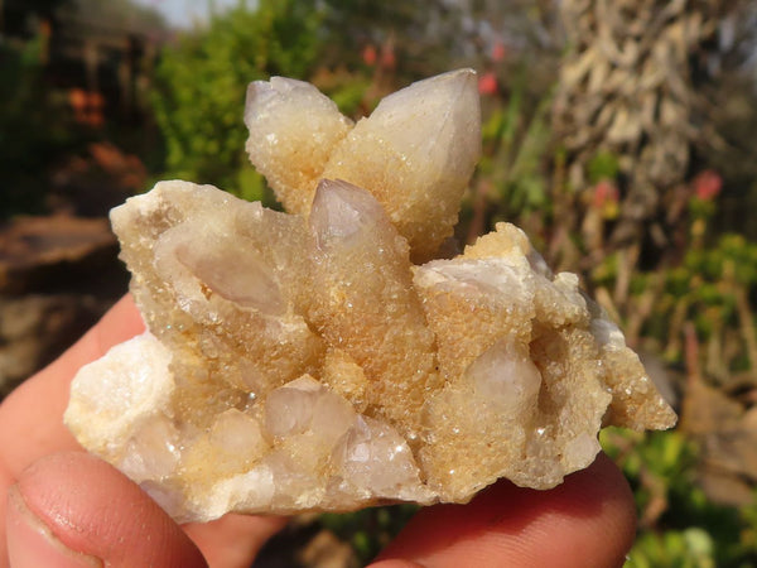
What's the depth of the mineral specimen @ x=348, y=327 in this frame?
Options: 0.04 meters | 0.11 meters | 0.07 meters | 0.19 meters
Answer: 0.11 meters
How wide is the mineral specimen @ x=348, y=327, so I know how far to open the claw?
Options: 0.04 meters | 0.06 meters
Answer: 0.06 meters
